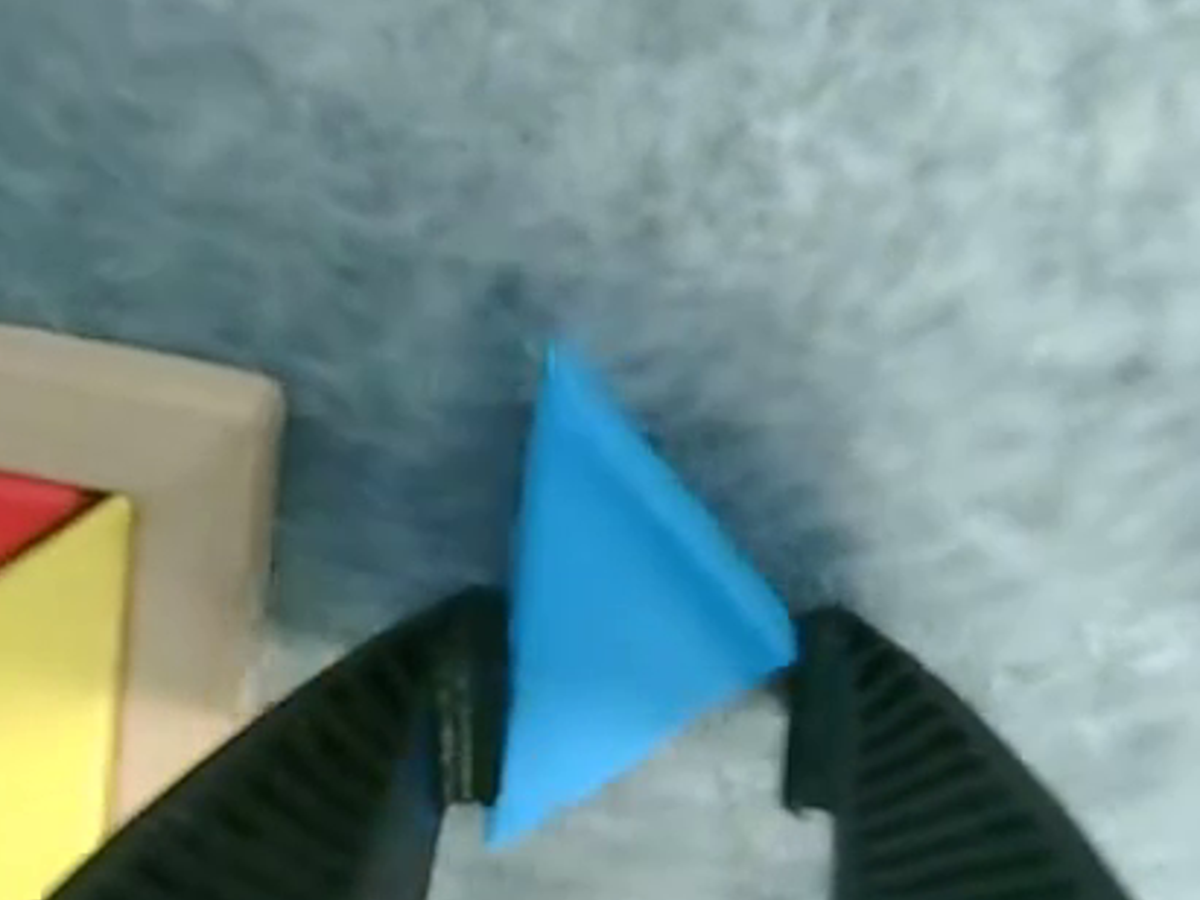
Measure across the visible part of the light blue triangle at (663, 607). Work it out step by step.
Real size ≈ 2.5 cm
Edges: (508, 593), (790, 620)
Size in pixels = √((790 - 508)² + (620 - 593)²) = 283 px
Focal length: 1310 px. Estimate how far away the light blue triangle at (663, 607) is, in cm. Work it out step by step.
Distance = focal length · real size / size in pixels = 1310 · 2.5 / 283 = 11.6 cm
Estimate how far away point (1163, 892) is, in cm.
12.8
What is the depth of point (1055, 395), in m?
0.110
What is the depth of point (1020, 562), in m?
0.115
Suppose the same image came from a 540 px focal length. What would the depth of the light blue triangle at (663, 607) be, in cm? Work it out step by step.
Distance = focal length · real size / size in pixels = 540 · 2.5 / 283 = 4.8 cm
